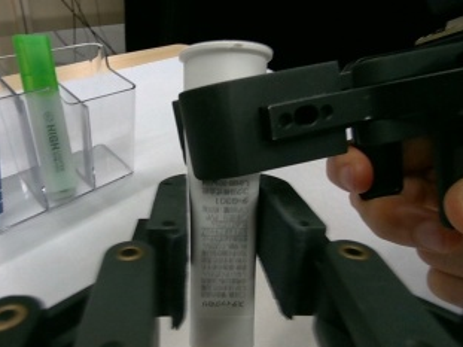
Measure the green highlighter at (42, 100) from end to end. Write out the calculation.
Actual span ≈ 12.1 cm
Edge pixels: (30, 35), (62, 199)
Apparent span = √((62 − 30)² + (199 − 35)²) = 167 px
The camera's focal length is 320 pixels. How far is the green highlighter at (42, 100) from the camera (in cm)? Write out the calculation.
Distance = focal length × actual span ÷ apparent span = 320 × 12.1 ÷ 167 = 23.2 cm
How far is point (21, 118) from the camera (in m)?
0.197
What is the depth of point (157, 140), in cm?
34.9
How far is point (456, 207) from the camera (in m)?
0.090
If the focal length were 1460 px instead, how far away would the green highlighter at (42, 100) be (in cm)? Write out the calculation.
Distance = focal length × actual span ÷ apparent span = 1460 × 12.1 ÷ 167 = 105.8 cm
